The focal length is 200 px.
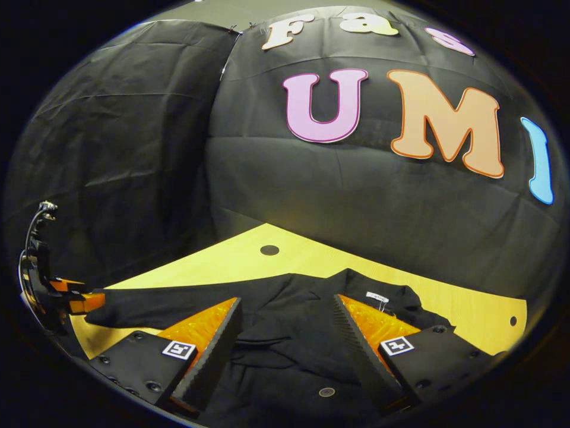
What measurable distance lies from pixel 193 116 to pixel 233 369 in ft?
3.504

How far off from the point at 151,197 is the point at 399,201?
1009mm

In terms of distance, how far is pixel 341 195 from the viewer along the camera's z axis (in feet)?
1.922

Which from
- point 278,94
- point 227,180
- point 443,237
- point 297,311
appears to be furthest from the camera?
point 227,180

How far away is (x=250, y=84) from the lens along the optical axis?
0.682 meters

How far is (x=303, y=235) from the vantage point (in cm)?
71.0

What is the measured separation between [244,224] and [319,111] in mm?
631

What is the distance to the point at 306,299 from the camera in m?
0.350

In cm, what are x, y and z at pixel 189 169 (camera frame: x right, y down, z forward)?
(-47.8, -26.9, 88.9)

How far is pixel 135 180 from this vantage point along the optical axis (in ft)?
2.307

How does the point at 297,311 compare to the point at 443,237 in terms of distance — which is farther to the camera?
the point at 443,237

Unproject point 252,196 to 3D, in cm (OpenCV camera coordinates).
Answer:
(-13.8, -8.7, 82.1)

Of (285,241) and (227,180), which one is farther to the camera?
(227,180)

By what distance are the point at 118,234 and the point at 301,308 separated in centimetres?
96.8

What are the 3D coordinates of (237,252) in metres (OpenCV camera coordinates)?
(-0.136, 0.122, 0.541)

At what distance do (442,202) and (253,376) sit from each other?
58.8 cm

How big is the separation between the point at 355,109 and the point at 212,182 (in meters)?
0.783

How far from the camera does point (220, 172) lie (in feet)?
3.006

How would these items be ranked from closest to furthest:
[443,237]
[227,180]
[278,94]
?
[443,237]
[278,94]
[227,180]

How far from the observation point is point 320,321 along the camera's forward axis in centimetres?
28.4

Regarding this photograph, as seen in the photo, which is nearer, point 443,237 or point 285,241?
point 443,237

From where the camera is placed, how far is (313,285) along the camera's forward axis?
0.392 meters

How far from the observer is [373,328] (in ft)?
0.268
